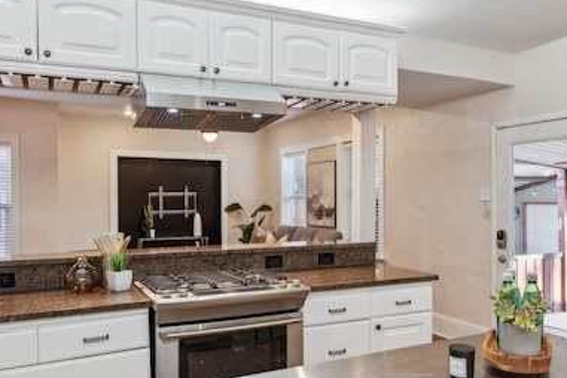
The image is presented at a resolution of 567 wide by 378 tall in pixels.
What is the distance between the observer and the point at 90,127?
6.54m

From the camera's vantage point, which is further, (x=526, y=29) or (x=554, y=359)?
(x=526, y=29)

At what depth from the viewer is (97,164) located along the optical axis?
657 centimetres

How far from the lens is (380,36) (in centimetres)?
321

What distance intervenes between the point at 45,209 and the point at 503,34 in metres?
4.65

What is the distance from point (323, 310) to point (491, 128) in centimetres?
253

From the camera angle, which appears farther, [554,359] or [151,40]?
[151,40]

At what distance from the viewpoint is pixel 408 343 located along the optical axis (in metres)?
2.96

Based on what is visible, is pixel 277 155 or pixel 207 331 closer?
pixel 207 331

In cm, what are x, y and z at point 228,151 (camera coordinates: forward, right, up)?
(734, -79, 55)

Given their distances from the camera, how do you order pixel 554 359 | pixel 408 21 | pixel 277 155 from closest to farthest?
pixel 554 359, pixel 408 21, pixel 277 155

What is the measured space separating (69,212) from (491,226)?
497cm

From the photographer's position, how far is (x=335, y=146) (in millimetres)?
5967

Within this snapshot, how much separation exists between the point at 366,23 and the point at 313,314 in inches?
71.0

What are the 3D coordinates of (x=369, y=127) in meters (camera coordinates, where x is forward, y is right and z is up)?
(3.64, 0.63, 0.45)

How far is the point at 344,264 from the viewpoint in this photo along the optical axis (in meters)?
3.46

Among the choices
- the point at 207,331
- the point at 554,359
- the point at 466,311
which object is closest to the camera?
the point at 554,359

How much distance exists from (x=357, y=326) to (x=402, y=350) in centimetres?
98

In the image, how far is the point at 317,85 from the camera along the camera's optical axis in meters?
3.03

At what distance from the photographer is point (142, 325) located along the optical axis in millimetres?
2298

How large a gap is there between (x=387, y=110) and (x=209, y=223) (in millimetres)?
3137

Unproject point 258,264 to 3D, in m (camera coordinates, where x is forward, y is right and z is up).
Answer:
(3.19, -0.16, -0.48)

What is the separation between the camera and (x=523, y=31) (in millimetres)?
3564
